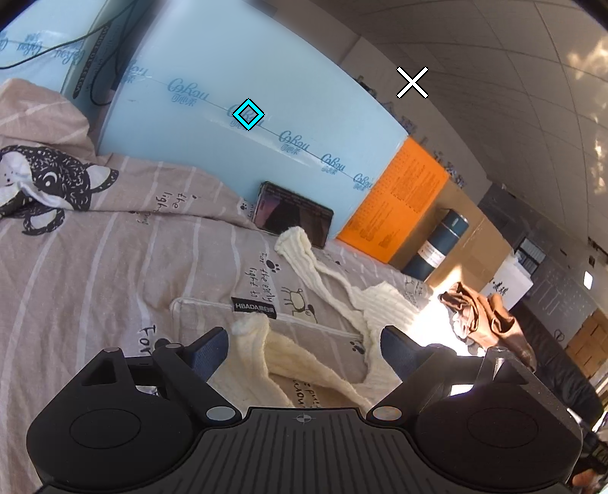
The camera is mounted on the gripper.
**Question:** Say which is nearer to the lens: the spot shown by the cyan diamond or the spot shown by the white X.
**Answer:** the spot shown by the cyan diamond

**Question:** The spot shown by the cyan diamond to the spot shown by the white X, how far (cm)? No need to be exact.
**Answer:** 460 cm

